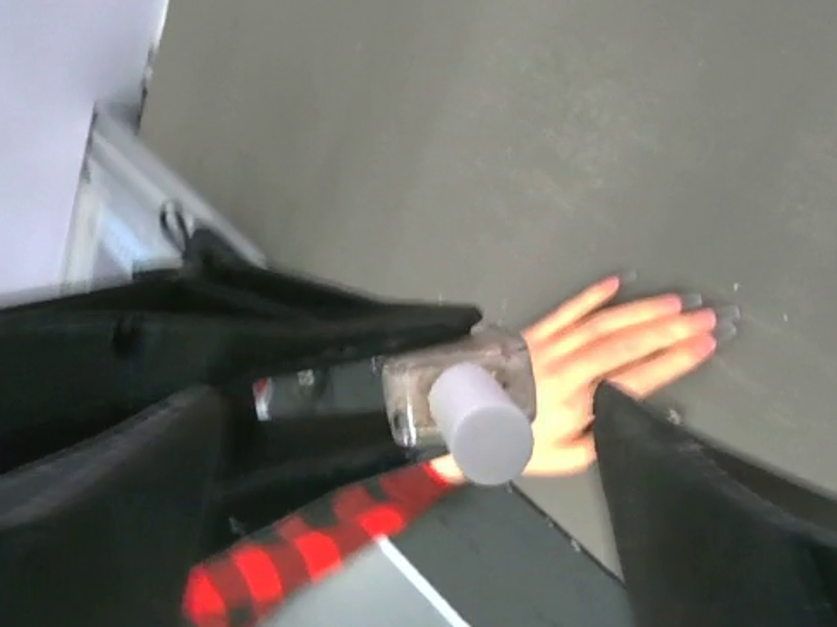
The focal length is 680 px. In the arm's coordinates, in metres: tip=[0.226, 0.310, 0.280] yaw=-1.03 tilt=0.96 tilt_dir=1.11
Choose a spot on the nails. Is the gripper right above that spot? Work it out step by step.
Nails: pixel (727, 313)
Going straight down, the gripper lands at: (416, 394)
Offset right in the image ≈ 0.009 m
Offset up in the image ≈ -0.006 m, after correcting for the viewing angle (in raw pixels, the point is above the landing spot)
Image right, in the arm's axes = (cos(yaw), sin(yaw)) = (cos(-1.03), sin(-1.03)) = (0.515, -0.857)
Image up, in the arm's axes = (-sin(yaw), cos(yaw)) = (0.857, 0.515)
Move = offset right × image right + offset up × image up = 0.009 × (0.515, -0.857) + (-0.006) × (0.857, 0.515) = (-0.001, -0.011) m
Target = tip + move = (0.226, 0.310) + (-0.001, -0.011) = (0.225, 0.299) m
Length of the move = √((-0.001)² + (-0.011)²) = 0.011 m
Lined up (within 0.02 m)? 0.011 < 0.02, so yes
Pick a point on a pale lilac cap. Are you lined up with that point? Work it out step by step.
Pale lilac cap: pixel (482, 423)
Going straight down, the gripper lands at: (416, 394)
Offset right in the image ≈ 0.028 m
Offset up in the image ≈ 0.002 m
Image right, in the arm's axes = (cos(yaw), sin(yaw)) = (cos(-1.03), sin(-1.03)) = (0.515, -0.857)
Image up, in the arm's axes = (-sin(yaw), cos(yaw)) = (0.857, 0.515)
Move = offset right × image right + offset up × image up = 0.028 × (0.515, -0.857) + 0.002 × (0.857, 0.515) = (0.016, -0.023) m
Target = tip + move = (0.226, 0.310) + (0.016, -0.023) = (0.242, 0.287) m
Length of the move = √(0.016² + (-0.023)²) = 0.028 m
Lined up (within 0.02 m)? 0.028 ≥ 0.02, so no
